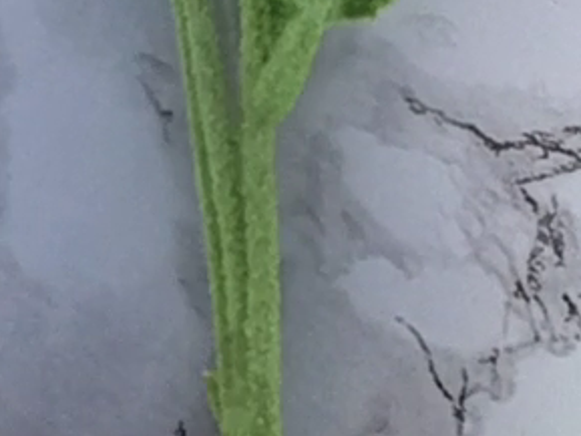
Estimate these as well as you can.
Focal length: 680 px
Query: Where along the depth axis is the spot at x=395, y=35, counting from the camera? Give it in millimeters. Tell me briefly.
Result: Maybe 112 mm.
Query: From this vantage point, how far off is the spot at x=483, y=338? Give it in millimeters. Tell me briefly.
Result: Looks like 106 mm.
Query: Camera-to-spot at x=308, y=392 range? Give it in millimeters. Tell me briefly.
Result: Roughly 103 mm from the viewpoint.
